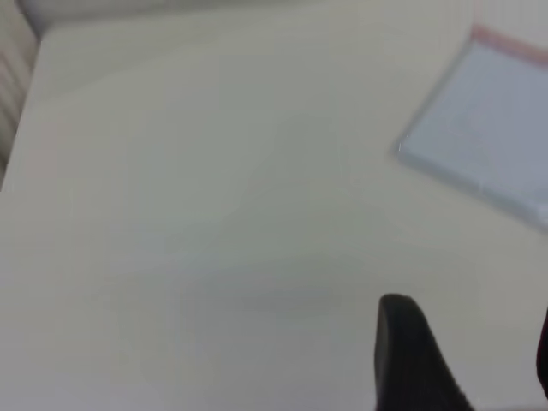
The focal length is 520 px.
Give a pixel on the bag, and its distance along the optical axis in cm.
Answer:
(484, 137), 58.7 cm

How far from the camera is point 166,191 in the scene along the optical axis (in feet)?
1.855

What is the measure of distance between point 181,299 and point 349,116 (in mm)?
284

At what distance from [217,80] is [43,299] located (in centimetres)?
32.2

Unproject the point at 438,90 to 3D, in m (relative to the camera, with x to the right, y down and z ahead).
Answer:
(0.188, -0.144, 0.626)

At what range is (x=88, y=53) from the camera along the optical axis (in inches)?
26.98

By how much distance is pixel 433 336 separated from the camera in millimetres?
473

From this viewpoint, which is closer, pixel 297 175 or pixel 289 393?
pixel 289 393

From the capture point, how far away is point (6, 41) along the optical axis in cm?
65.3

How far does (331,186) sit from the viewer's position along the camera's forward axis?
0.561m

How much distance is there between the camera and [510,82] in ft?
2.052

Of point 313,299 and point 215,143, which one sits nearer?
point 313,299

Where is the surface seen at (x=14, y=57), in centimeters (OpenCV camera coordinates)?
(-33.4, -19.5, 66.9)

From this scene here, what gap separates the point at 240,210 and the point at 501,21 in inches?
16.82

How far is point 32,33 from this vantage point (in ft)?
2.342

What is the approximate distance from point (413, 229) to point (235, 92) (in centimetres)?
27.3

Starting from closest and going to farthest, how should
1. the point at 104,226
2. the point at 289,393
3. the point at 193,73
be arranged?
the point at 289,393, the point at 104,226, the point at 193,73

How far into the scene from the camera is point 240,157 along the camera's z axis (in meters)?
0.586
